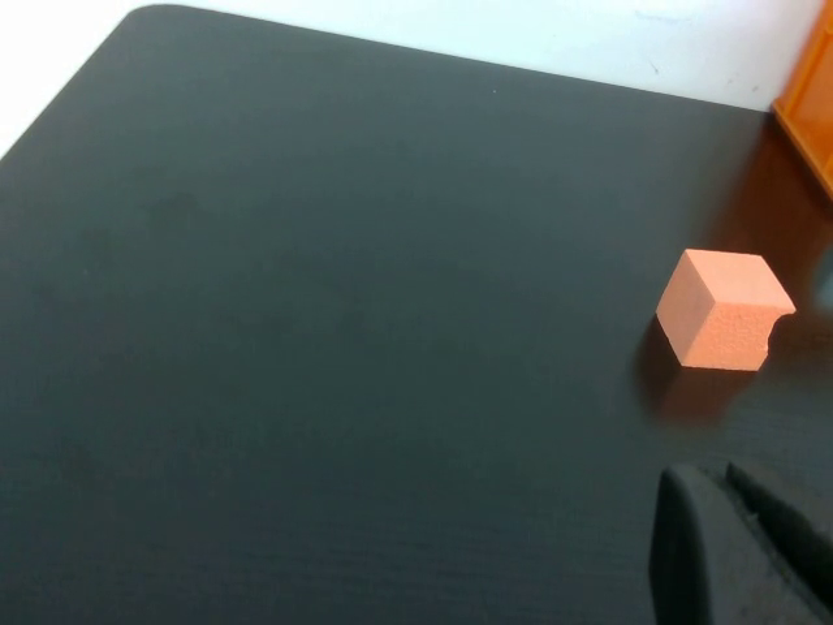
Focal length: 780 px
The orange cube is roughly 5.1 cm across.
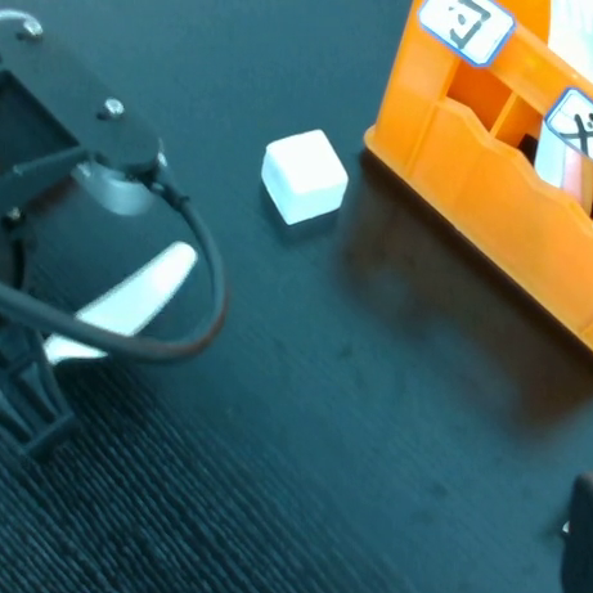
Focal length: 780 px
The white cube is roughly 4.4 cm across.
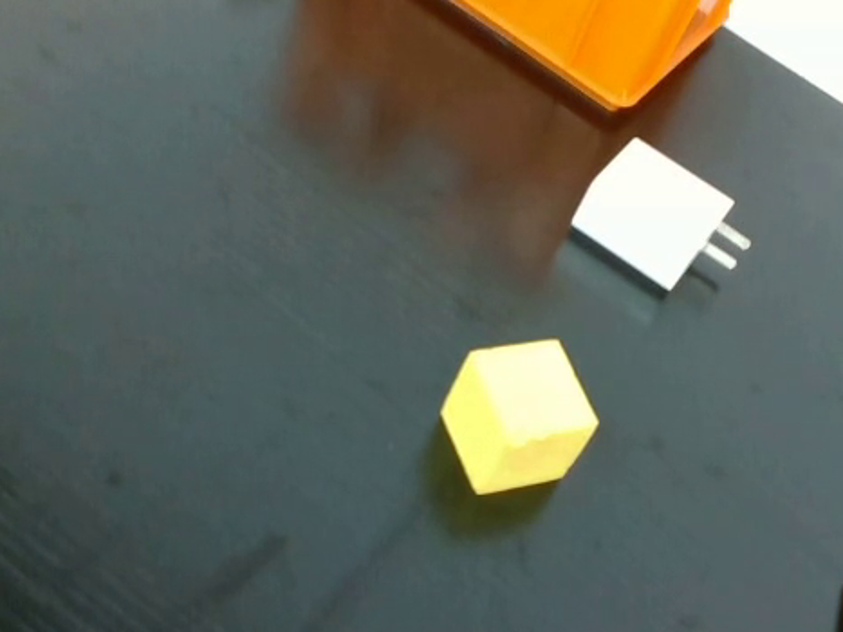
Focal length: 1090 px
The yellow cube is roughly 4.9 cm across.
